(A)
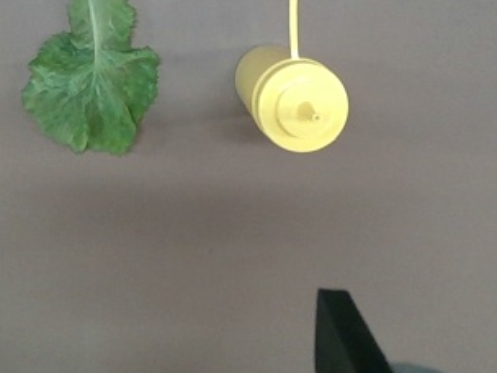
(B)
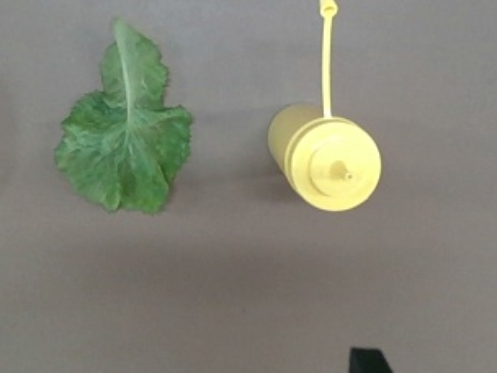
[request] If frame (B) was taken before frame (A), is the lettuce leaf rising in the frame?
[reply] yes
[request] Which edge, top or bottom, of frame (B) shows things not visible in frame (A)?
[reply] top
